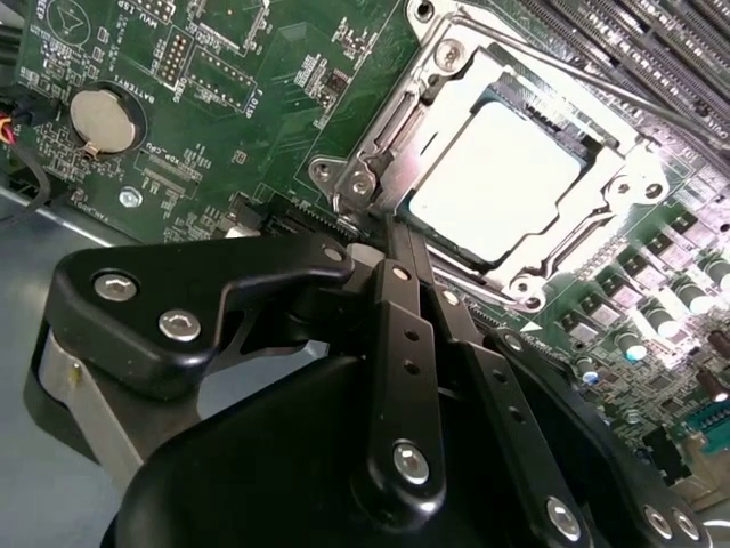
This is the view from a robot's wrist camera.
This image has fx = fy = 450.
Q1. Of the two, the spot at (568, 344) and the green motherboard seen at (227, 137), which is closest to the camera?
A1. That would be the green motherboard seen at (227, 137).

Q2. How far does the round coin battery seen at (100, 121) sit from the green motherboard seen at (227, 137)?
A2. Close to 38 millimetres.

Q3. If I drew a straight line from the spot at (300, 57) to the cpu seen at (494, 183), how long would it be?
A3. Somewhere around 70 millimetres.

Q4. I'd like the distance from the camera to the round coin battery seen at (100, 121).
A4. About 140 millimetres from the camera.

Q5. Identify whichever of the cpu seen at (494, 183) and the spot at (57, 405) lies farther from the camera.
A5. I'd go with the cpu seen at (494, 183).

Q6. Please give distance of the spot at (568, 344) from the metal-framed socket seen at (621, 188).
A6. The distance is about 70 millimetres.

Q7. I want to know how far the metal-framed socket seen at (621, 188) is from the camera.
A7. It's about 143 millimetres away.

